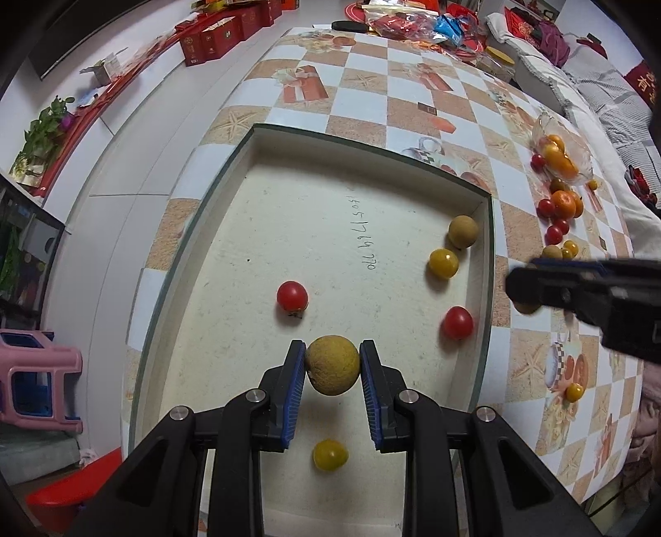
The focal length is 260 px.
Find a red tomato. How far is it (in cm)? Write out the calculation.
Location: (292, 295)
Opposite edges: (292, 281), (292, 312)
Apparent size = 312 - 281 = 31 px
Physical size ≈ 1.9 cm
Depth = focal length * physical size / apparent size = 260 * 1.9 / 31 = 15.9 cm
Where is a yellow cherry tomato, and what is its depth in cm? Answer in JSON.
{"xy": [329, 454], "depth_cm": 12.9}
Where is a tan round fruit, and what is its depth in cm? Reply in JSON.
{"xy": [331, 357], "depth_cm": 10.6}
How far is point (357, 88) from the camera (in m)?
0.252
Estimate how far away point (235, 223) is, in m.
0.185
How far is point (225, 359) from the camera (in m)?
0.156
